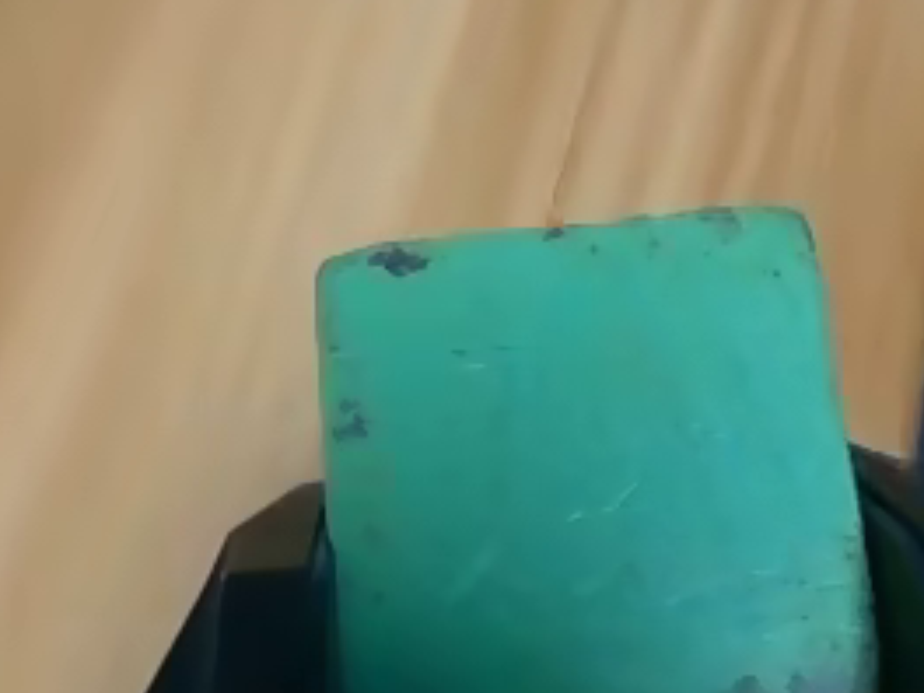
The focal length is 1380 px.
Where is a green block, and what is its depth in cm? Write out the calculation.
Position in the image: (593, 519)
Opposite edges: (326, 512), (848, 463)
Apparent span = sqrt((848 - 326)**2 + (512 - 463)**2) = 524 px
True span ~ 4.2 cm
Distance = focal length * true span / apparent span = 1380 * 4.2 / 524 = 11.1 cm
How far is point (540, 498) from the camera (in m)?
0.112
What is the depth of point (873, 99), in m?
0.209
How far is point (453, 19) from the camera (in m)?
0.226
